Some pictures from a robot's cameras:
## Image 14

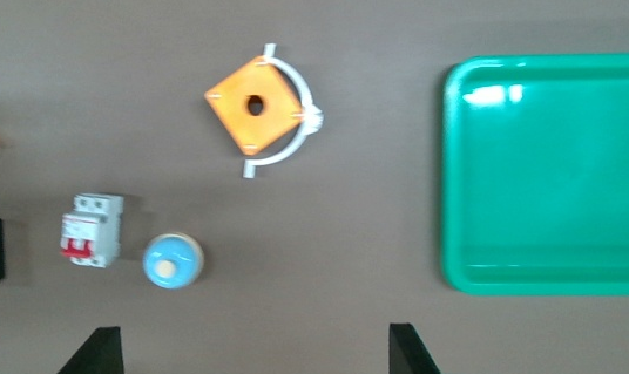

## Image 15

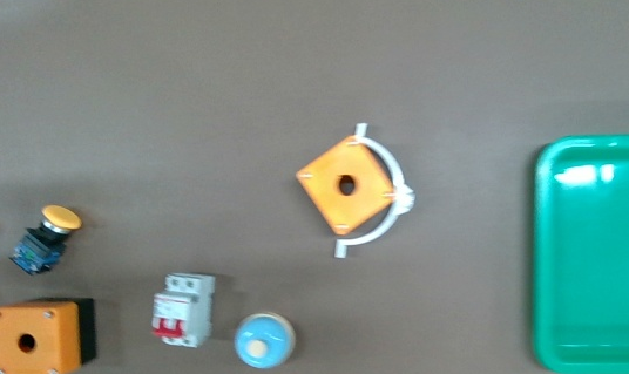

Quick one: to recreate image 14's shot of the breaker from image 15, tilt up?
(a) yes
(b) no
b
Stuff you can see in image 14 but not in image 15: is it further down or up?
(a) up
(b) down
b
